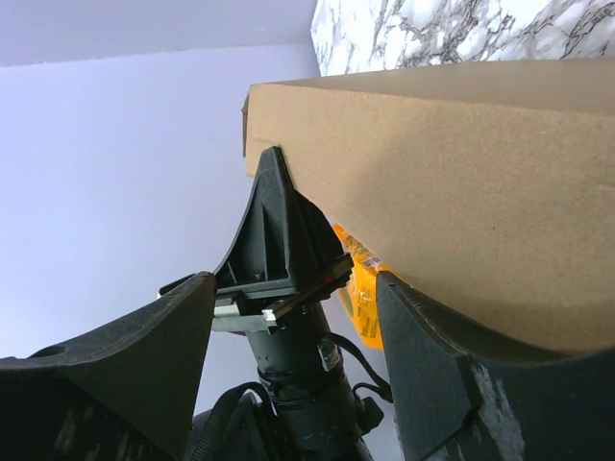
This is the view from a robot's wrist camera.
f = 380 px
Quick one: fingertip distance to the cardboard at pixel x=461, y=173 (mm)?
74
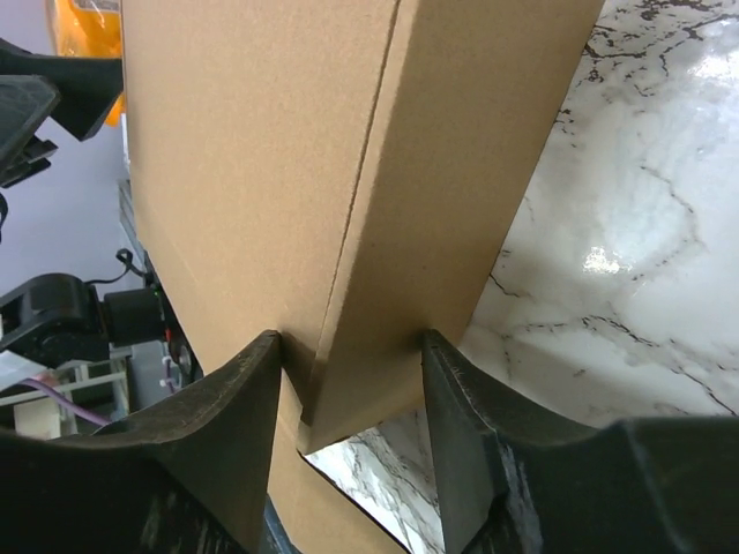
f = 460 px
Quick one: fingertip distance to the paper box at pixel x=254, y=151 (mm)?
68
